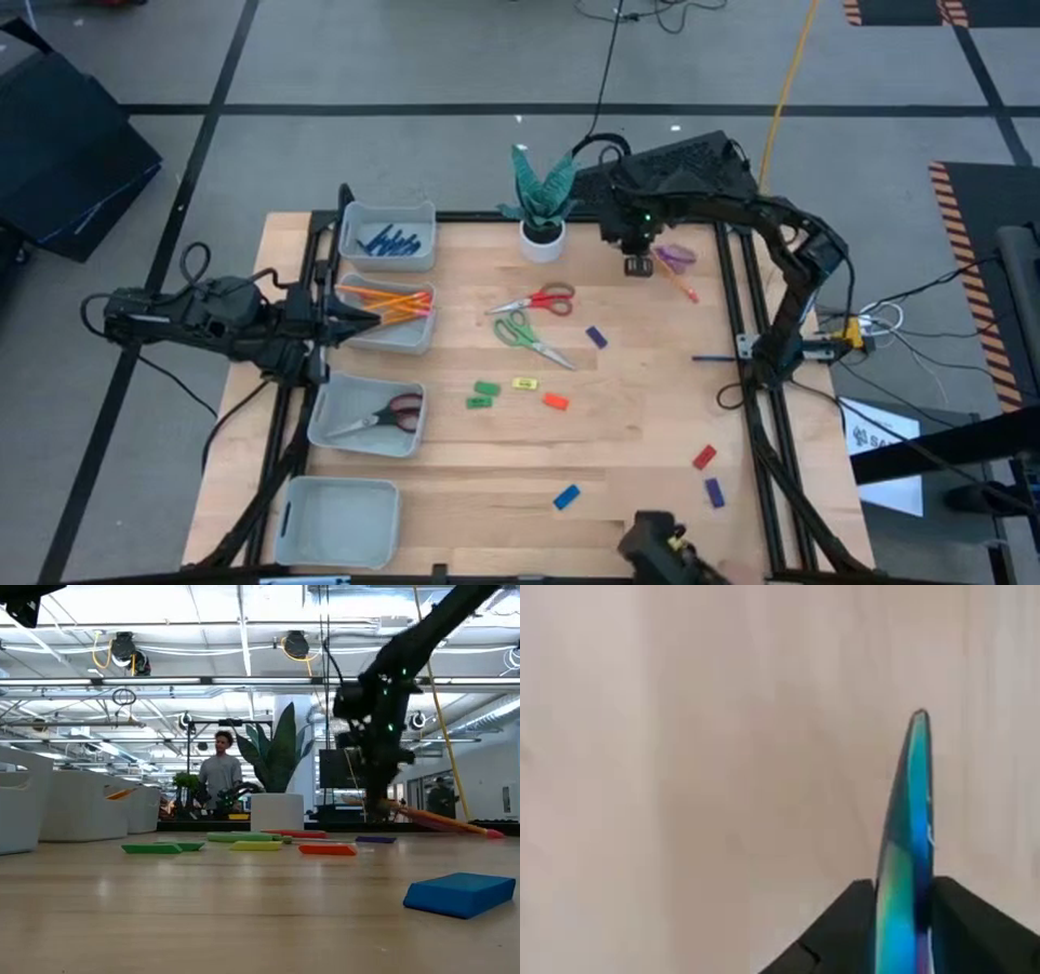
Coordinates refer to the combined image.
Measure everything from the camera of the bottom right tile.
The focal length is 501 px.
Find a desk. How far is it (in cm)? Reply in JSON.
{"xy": [664, 764], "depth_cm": 14.5}
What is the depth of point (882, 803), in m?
0.155
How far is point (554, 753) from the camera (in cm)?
14.1
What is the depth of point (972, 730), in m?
0.154
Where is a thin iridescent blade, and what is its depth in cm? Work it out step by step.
Position in the image: (904, 866)
Edge pixels: (874, 892), (926, 895)
Apparent size = sqrt((926 - 874)^2 + (895 - 892)^2) = 52 px
True size ≈ 1.0 cm
Depth = focal length * true size / apparent size = 501 * 1.0 / 52 = 9.6 cm
